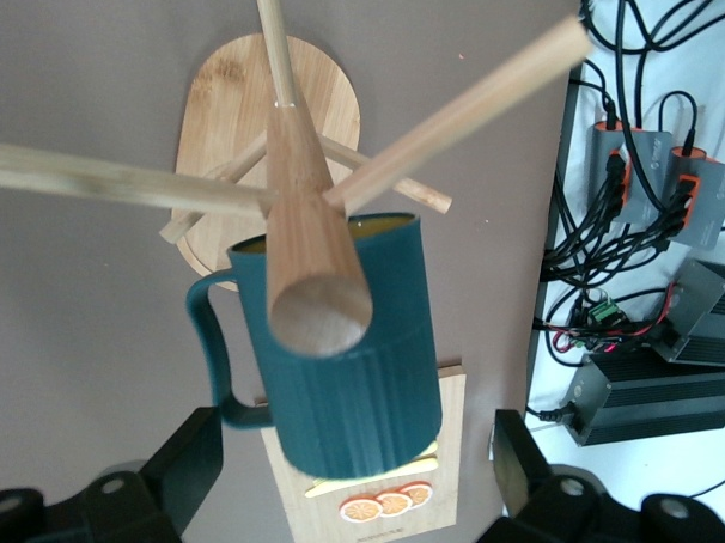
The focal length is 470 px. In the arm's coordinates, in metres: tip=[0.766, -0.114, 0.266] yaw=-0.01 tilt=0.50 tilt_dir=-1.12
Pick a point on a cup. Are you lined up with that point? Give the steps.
Cup: pixel (359, 406)
Spot straight below the gripper: (352, 415)
Gap right in the image ≈ 0.003 m
Gap up in the image ≈ 0.004 m
Image right, in the arm's axes = (cos(yaw), sin(yaw)) = (cos(-0.01), sin(-0.01)) = (1.000, -0.010)
Image up, in the arm's axes = (-sin(yaw), cos(yaw)) = (0.010, 1.000)
Move = gap right × image right + gap up × image up = 0.003 × (1.000, -0.010) + 0.004 × (0.010, 1.000) = (0.003, 0.004) m
Goal = tip + move = (0.766, -0.114) + (0.003, 0.004) = (0.769, -0.110) m
Length of the move = √(0.003² + 0.004²) = 0.005 m
Lined up (within 0.02 m)? 0.005 < 0.02, so yes
